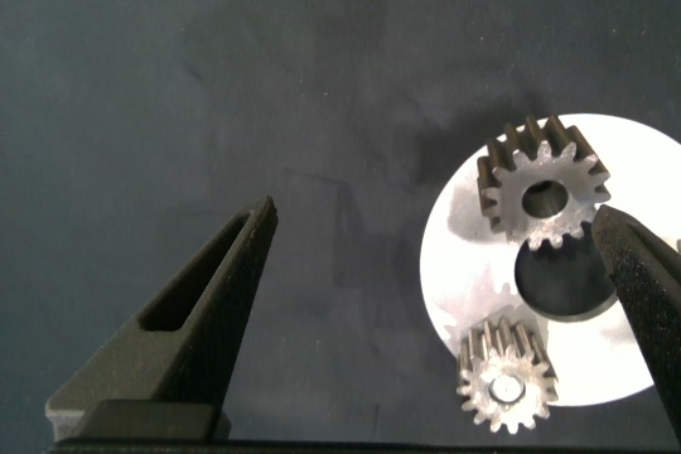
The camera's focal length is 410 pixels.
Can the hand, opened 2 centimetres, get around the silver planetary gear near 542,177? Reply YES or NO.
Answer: NO
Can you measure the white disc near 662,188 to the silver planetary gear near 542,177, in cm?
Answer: 7.5 centimetres
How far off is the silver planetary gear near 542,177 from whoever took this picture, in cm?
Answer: 13.2 centimetres
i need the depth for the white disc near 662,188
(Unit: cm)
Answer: 17.1 centimetres
